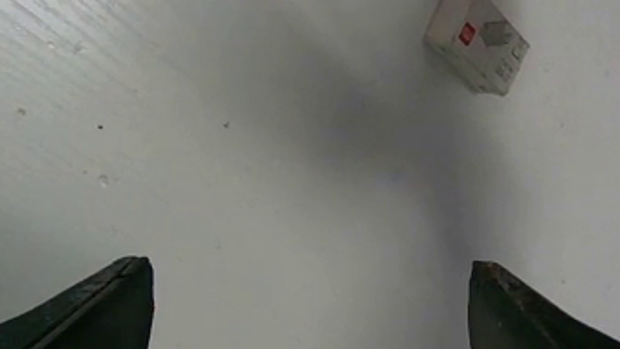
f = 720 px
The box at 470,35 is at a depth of 0.319 metres.
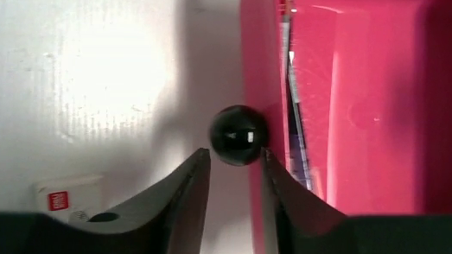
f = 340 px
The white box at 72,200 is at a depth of 0.160 metres.
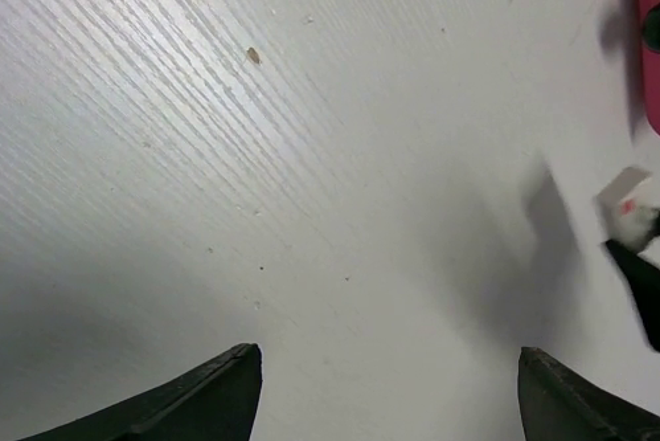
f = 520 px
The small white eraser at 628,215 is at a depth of 0.308 metres.
